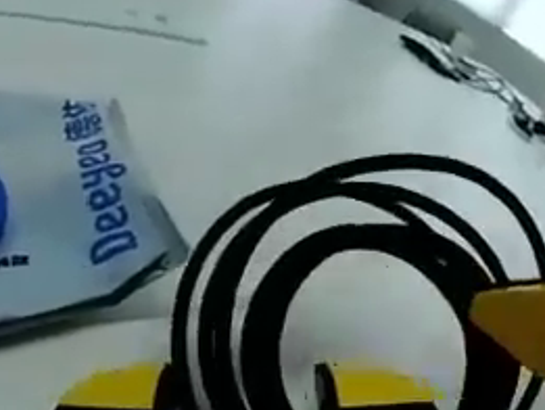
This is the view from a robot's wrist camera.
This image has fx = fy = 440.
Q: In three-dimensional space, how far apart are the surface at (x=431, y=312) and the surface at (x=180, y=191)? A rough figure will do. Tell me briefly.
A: It's about 0.14 metres.
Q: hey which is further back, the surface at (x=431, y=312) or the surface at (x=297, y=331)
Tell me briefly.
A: I think the surface at (x=431, y=312).
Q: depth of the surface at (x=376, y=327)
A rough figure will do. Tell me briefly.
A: Around 0.19 metres.
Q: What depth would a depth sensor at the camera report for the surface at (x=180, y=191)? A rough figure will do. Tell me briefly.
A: The camera is 0.20 metres from the surface at (x=180, y=191).
